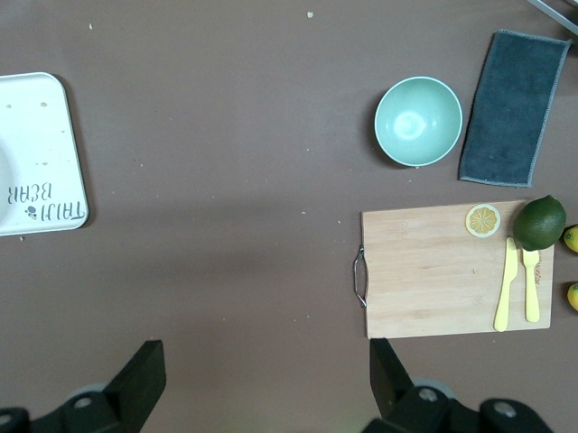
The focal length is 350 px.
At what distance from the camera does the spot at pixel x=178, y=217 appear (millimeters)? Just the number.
617
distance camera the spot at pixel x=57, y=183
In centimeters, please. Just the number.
60.7
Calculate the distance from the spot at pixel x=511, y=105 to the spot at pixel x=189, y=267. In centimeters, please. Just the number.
61.5
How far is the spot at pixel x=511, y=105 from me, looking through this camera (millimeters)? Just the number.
568
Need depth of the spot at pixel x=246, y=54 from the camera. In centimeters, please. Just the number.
56.8
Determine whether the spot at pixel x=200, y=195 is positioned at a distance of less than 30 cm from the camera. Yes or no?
no
